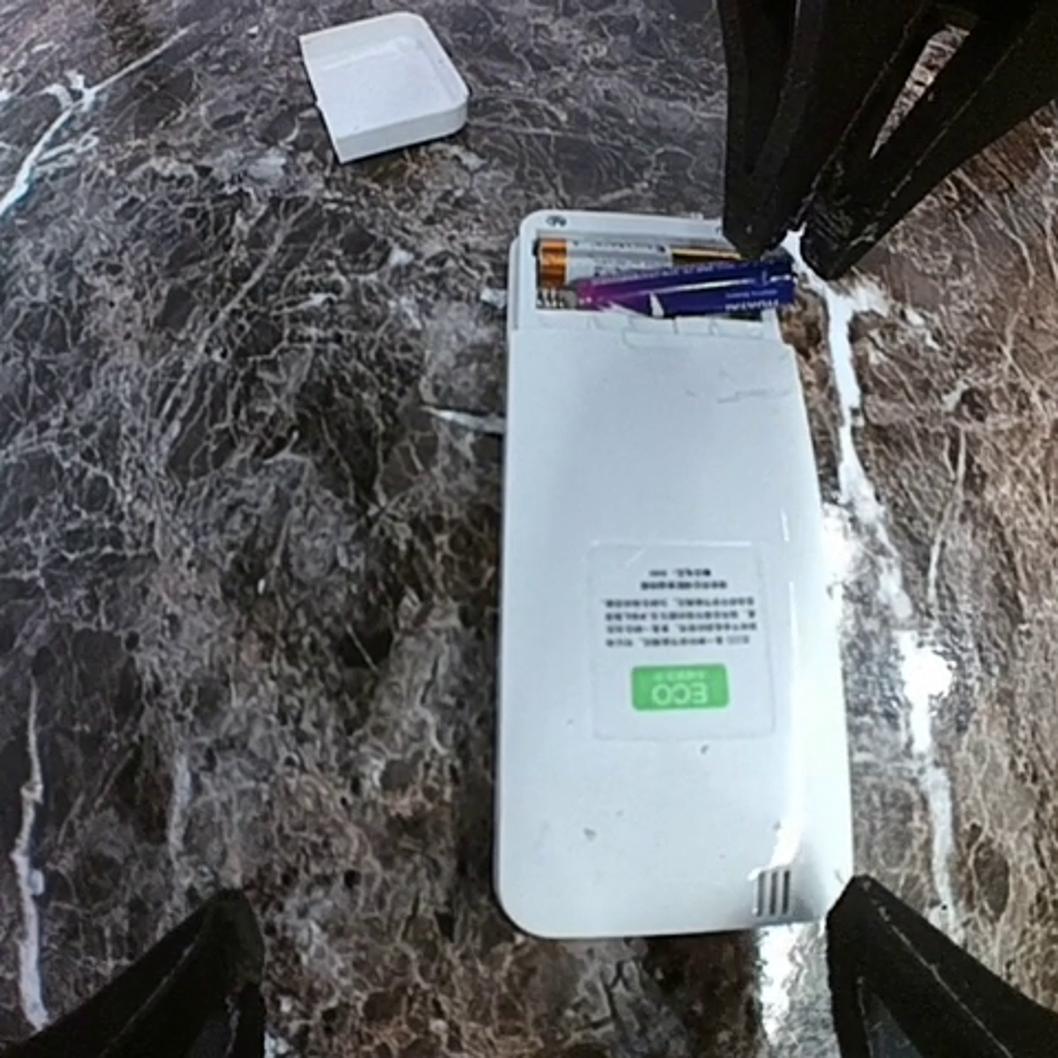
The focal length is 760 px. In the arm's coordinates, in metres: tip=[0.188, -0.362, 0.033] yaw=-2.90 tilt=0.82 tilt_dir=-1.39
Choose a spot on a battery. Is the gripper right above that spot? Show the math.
Battery: at (565, 258)
Spot straight below the gripper: (546, 928)
Offset right in the image ≈ 0.006 m
Offset up in the image ≈ 0.121 m
Image right, in the arm's axes = (cos(yaw), sin(yaw)) = (cos(-2.90), sin(-2.90)) = (-0.971, -0.239)
Image up, in the arm's axes = (-sin(yaw), cos(yaw)) = (0.239, -0.971)
Move = offset right × image right + offset up × image up = 0.006 × (-0.971, -0.239) + 0.121 × (0.239, -0.971) = (0.023, -0.119) m
Goal = tip + move = (0.188, -0.362) + (0.023, -0.119) = (0.211, -0.481) m
Distance to move = √(0.023² + (-0.119)²) = 0.121 m
Lined up (within 0.02 m)? 0.121 ≥ 0.02, so no
